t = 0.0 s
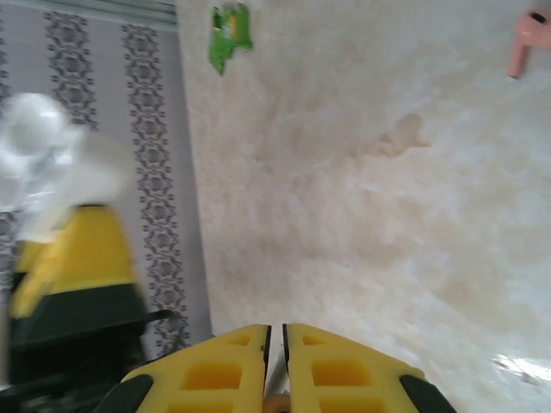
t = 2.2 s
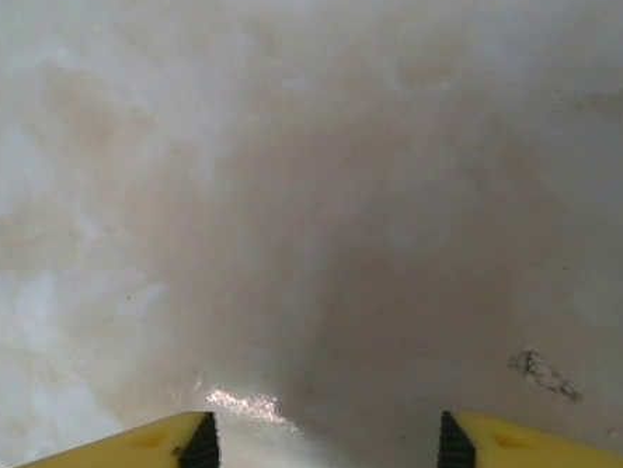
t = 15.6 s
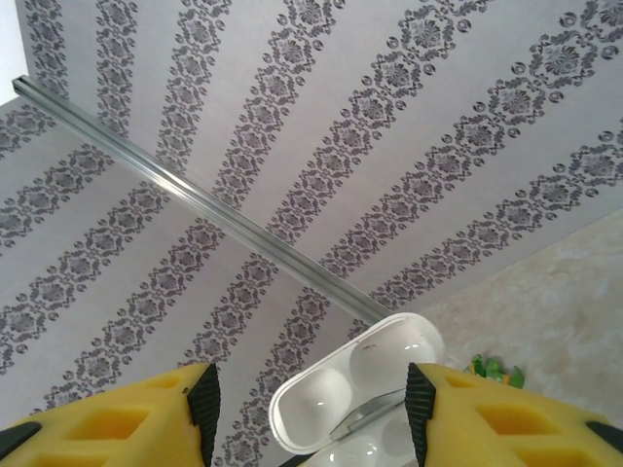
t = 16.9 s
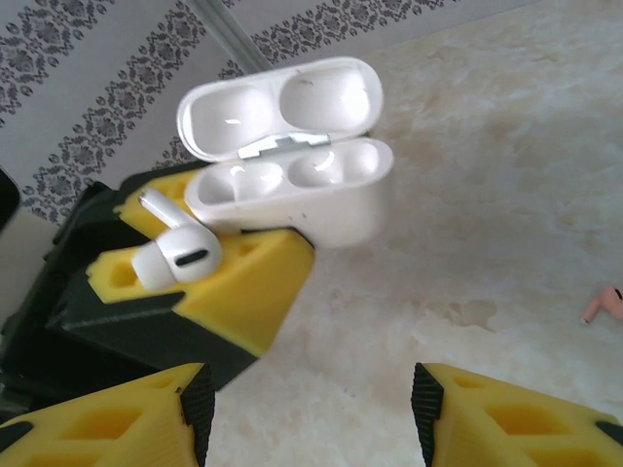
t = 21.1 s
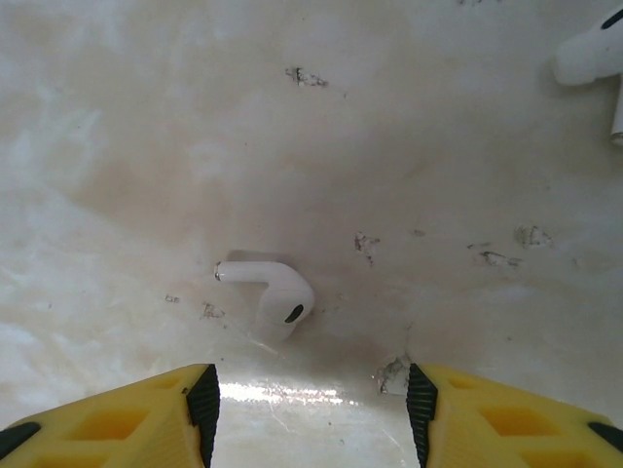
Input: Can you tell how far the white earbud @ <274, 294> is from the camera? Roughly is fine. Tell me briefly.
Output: 12 cm or so.
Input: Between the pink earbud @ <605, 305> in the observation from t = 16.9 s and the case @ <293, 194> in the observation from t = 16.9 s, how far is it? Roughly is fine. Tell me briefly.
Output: Around 27 cm, point to point.
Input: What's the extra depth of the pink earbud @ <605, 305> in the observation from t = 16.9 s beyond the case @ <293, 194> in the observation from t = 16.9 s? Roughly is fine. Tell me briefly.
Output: Roughly 16 cm farther from the camera.
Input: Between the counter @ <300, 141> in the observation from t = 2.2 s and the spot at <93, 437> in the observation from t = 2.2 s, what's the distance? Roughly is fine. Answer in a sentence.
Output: It comes to 8 cm.
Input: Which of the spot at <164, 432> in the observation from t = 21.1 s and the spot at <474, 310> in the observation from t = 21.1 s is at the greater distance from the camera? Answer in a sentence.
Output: The spot at <474, 310> in the observation from t = 21.1 s sits farther back.
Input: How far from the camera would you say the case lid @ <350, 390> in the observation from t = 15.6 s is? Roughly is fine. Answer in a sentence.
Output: I'd estimate 11 cm.
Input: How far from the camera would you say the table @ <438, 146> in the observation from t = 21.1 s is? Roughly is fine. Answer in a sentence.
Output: The table @ <438, 146> in the observation from t = 21.1 s sits about 11 cm away.
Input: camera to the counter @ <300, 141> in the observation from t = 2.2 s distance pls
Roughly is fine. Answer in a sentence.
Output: The camera is 10 cm from the counter @ <300, 141> in the observation from t = 2.2 s.
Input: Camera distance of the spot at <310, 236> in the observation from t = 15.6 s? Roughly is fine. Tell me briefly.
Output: Roughly 79 cm from the viewpoint.
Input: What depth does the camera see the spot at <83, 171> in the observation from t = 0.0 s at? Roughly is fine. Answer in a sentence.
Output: I'd say 14 cm.
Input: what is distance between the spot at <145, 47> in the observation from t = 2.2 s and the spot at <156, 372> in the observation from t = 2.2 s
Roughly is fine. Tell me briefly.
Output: approx 7 cm
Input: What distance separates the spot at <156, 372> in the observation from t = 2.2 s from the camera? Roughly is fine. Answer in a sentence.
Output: The spot at <156, 372> in the observation from t = 2.2 s sits about 12 cm away.
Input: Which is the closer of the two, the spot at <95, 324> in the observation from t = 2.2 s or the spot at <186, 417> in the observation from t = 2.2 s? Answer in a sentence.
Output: The spot at <186, 417> in the observation from t = 2.2 s is the nearer one.
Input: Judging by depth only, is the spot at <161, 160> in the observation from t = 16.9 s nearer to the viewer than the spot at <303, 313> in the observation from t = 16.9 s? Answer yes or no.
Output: no
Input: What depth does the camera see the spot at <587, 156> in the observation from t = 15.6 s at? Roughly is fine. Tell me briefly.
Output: 47 cm.
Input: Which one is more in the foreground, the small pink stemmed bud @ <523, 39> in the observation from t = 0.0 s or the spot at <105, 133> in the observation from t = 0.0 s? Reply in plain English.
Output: Closer: the small pink stemmed bud @ <523, 39> in the observation from t = 0.0 s
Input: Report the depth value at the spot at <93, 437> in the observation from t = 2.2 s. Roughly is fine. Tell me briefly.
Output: 13 cm.
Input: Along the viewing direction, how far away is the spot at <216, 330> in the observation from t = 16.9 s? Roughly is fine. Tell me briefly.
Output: 11 cm or so.
